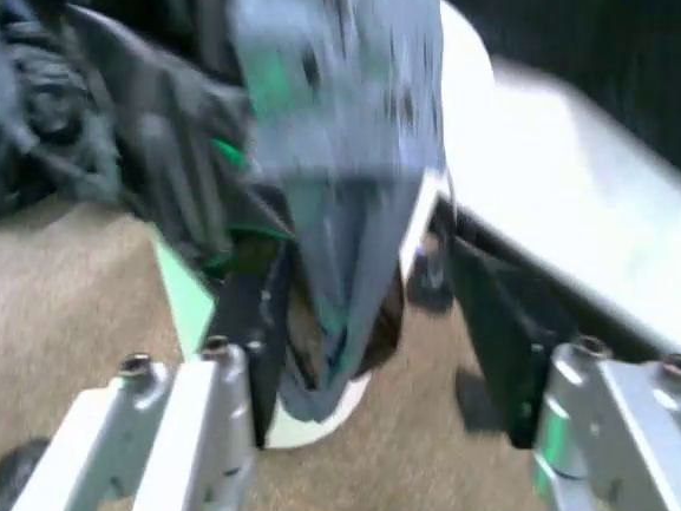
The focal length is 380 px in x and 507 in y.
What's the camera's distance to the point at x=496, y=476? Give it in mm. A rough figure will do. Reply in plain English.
From the viewpoint of this photo, the point at x=496, y=476 is 374 millimeters away.
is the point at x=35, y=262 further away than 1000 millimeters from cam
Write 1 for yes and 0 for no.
0
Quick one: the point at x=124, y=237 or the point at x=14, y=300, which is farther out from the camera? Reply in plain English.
For the point at x=14, y=300 versus the point at x=124, y=237, the deeper object is the point at x=124, y=237.
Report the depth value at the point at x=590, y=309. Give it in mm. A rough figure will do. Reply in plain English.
The z-distance from the camera to the point at x=590, y=309 is 470 millimeters.
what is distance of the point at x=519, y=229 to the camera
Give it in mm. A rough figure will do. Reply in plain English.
The point at x=519, y=229 is at a depth of 486 millimeters.
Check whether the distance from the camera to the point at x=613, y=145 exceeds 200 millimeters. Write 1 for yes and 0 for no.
1
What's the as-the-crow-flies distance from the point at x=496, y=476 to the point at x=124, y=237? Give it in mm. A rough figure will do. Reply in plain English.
The distance separating the point at x=496, y=476 and the point at x=124, y=237 is roughly 478 millimeters.
